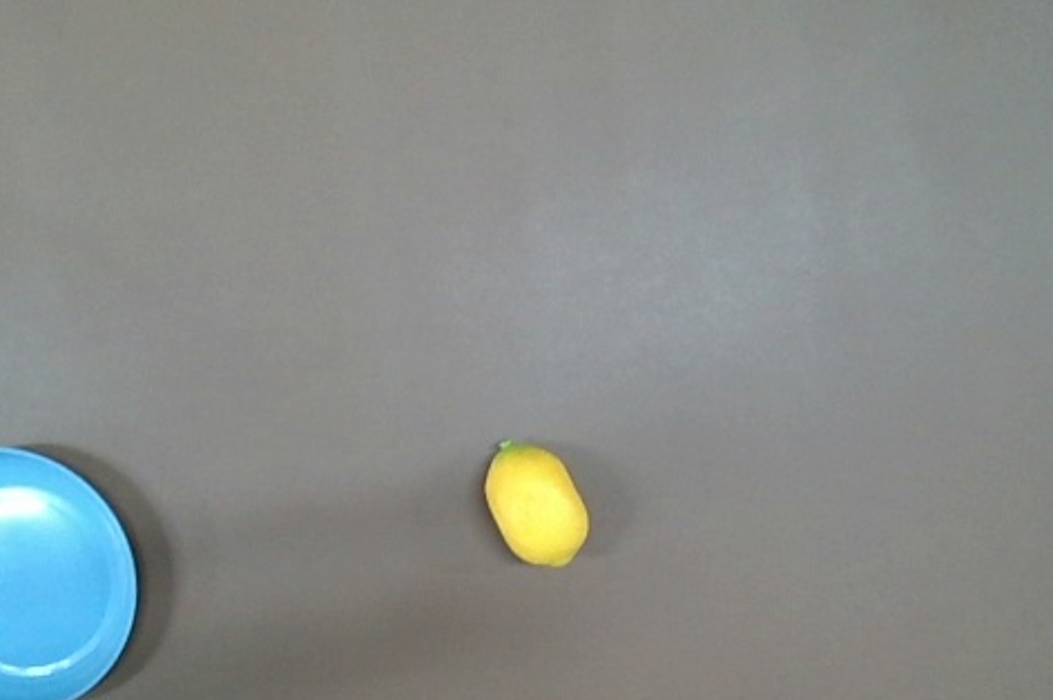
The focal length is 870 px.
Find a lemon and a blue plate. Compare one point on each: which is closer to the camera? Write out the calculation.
Lemon: pixel (534, 500), depth ≈ 56.5 cm
Blue plate: pixel (3, 565), depth ≈ 62.5 cm
Comparison: 56.5 < 62.5
Closer to the camera: lemon
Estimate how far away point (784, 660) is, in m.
0.615
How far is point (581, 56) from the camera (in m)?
0.580
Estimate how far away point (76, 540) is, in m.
0.621
